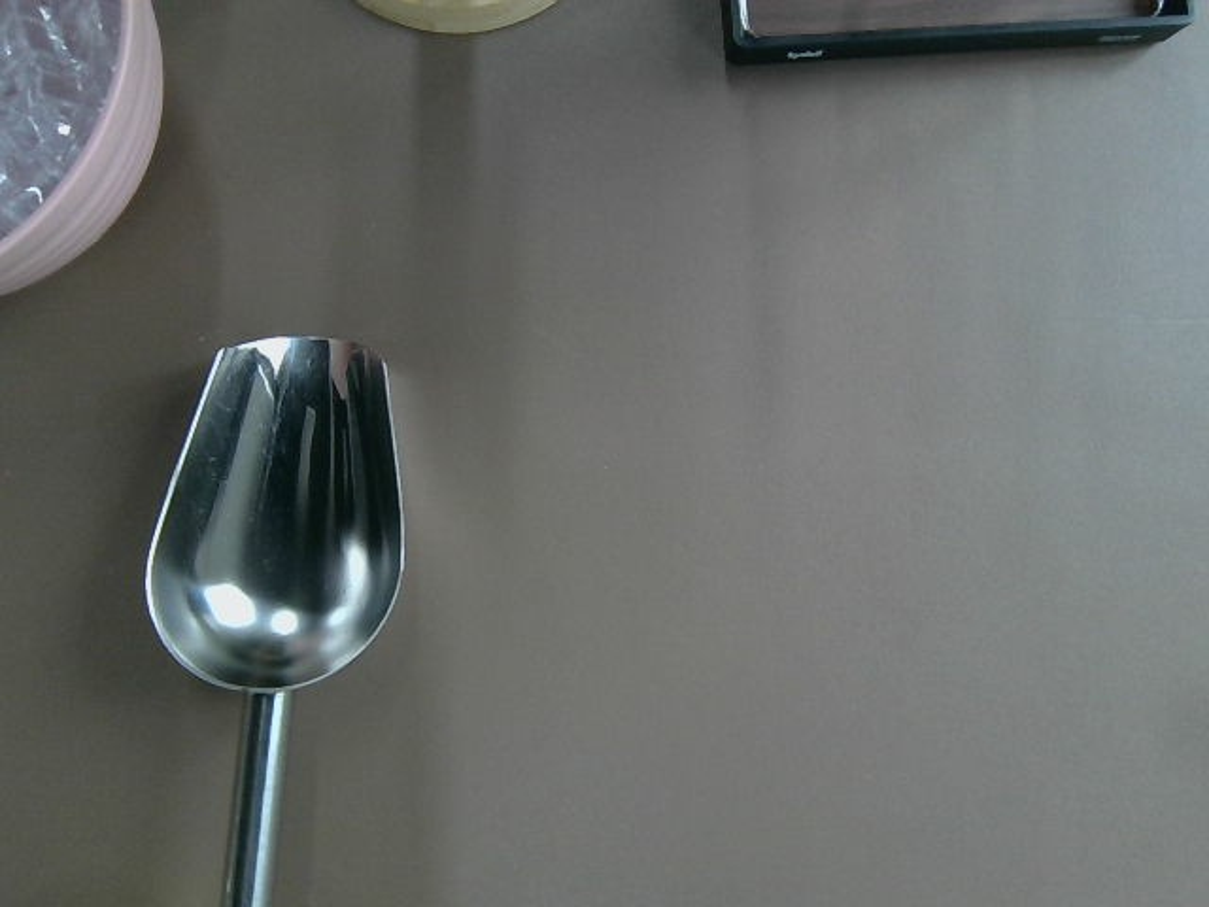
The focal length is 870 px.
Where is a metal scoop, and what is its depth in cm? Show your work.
Location: (274, 562)
Endpoints: (145, 576), (364, 649)
Apparent size = √((364 − 145)² + (649 − 576)²) = 231 px
Physical size ≈ 9.0 cm
Distance from the camera = focal length × physical size / apparent size = 870 × 9.0 / 231 = 33.9 cm
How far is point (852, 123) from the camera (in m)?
0.41
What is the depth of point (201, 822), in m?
0.37
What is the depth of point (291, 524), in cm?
36.0
